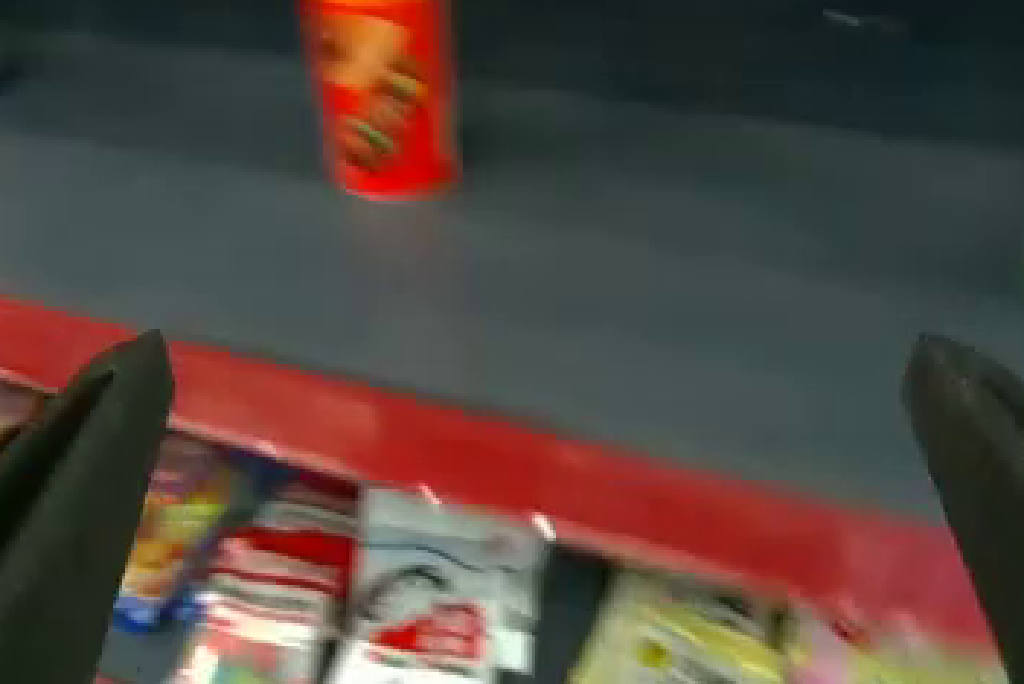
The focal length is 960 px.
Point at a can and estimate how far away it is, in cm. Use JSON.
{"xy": [400, 1], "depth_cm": 44.5}
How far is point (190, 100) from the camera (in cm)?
63.9
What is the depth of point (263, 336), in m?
0.424
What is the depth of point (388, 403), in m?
0.397
